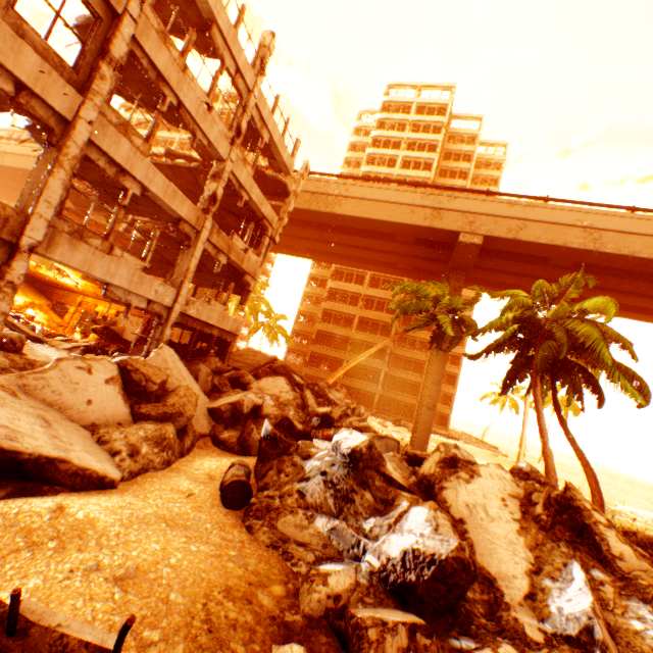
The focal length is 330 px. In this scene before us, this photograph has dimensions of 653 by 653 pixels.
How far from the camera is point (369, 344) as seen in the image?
41625 mm

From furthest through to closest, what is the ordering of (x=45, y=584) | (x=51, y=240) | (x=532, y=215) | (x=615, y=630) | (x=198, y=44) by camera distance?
(x=532, y=215), (x=198, y=44), (x=51, y=240), (x=615, y=630), (x=45, y=584)

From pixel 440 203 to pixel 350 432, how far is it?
23275 millimetres

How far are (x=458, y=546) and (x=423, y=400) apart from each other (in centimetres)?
2280

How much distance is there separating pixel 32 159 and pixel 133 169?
1622 inches

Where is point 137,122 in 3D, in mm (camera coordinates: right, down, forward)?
(-32245, -34679, 55625)

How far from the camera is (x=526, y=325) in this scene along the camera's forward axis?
1864 cm

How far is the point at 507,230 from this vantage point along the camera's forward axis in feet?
77.8

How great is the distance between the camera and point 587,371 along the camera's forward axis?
1739 centimetres

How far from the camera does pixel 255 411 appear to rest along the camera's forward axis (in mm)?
11109

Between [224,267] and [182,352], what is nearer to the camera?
[182,352]

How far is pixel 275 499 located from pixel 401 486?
2444 millimetres

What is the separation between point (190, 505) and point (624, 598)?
6.25 m

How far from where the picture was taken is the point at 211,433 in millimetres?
9203

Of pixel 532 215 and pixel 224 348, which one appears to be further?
pixel 532 215

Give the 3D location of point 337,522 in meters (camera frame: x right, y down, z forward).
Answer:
(0.16, 3.01, 5.01)

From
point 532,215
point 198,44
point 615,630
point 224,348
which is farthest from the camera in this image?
point 532,215

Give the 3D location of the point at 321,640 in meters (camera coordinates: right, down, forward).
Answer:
(-0.05, 3.40, 3.54)

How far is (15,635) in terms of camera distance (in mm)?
1514

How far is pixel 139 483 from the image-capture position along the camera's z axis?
5.45 metres

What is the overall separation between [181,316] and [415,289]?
12548mm

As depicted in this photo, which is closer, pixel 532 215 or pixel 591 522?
pixel 591 522

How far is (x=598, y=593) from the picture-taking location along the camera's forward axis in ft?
14.3
